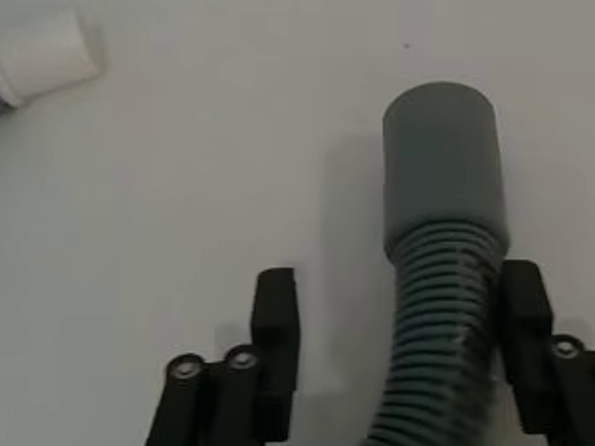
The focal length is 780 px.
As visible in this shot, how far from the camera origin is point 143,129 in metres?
0.223

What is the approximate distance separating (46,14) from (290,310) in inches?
4.90

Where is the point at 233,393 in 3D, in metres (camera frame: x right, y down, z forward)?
(-0.012, 0.032, 0.148)

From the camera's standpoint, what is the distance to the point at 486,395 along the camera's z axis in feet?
0.506

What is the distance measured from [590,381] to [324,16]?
0.136 m

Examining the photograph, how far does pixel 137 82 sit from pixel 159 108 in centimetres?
1.3

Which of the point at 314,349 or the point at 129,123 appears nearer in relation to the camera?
the point at 314,349

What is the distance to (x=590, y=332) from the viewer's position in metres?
0.168

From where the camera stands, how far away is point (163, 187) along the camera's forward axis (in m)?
0.212

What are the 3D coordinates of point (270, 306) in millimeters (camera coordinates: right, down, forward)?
(-5, 17, 164)

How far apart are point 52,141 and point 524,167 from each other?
13.1cm

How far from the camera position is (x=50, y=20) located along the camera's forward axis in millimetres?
229

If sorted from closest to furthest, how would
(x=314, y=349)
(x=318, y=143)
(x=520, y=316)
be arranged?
1. (x=520, y=316)
2. (x=314, y=349)
3. (x=318, y=143)

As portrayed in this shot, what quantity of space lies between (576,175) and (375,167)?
50 mm

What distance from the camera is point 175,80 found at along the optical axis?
0.754 feet

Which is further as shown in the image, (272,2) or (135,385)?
(272,2)

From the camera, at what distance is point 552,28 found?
8.33 inches

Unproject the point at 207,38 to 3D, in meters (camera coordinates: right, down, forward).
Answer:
(-0.027, -0.055, 0.236)

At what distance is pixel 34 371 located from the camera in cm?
19.2

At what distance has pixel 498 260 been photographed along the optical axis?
0.166 m

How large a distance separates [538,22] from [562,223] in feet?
0.214

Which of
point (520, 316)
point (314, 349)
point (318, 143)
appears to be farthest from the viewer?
point (318, 143)

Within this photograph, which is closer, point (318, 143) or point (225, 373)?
point (225, 373)
